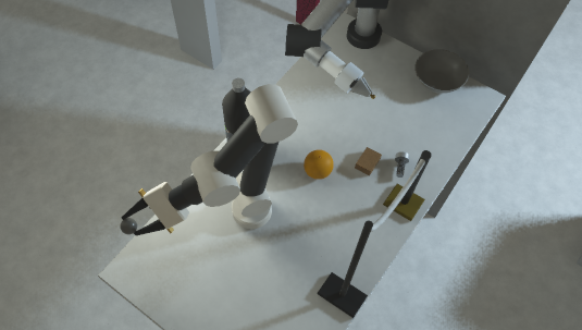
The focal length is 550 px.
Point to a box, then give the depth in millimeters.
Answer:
[368,161], 1522 millimeters

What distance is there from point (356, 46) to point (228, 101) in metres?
0.596

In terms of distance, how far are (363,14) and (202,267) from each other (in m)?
0.875

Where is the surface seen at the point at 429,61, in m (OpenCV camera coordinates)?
(0.416, -0.312, 1.709)

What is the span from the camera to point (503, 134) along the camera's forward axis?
275.3 centimetres

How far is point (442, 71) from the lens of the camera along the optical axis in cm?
171.4

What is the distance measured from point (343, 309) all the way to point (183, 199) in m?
0.477

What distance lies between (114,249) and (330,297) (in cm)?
136.7

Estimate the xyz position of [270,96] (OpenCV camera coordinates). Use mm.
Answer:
(-41, -134, 1089)

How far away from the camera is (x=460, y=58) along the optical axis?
1.682 metres

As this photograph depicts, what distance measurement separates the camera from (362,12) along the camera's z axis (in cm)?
166.2

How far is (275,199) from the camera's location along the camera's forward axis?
58.38 inches

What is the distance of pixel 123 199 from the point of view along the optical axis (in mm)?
2511

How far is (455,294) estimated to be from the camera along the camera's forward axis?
2339 mm

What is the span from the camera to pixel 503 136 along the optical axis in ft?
9.011
